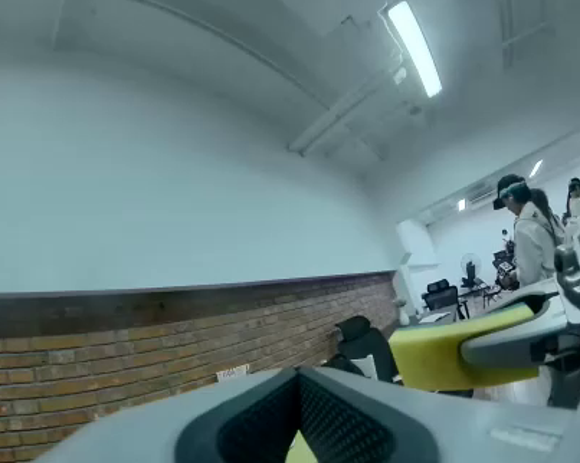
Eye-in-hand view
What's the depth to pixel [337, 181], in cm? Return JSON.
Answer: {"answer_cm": 265.1}
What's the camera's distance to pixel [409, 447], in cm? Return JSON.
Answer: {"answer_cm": 3.7}
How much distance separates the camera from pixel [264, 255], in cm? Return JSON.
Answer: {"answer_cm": 128.9}
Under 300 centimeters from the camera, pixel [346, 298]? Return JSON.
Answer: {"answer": true}
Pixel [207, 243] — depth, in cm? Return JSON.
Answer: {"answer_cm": 105.7}
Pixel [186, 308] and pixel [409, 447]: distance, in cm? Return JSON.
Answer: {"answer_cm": 111.2}
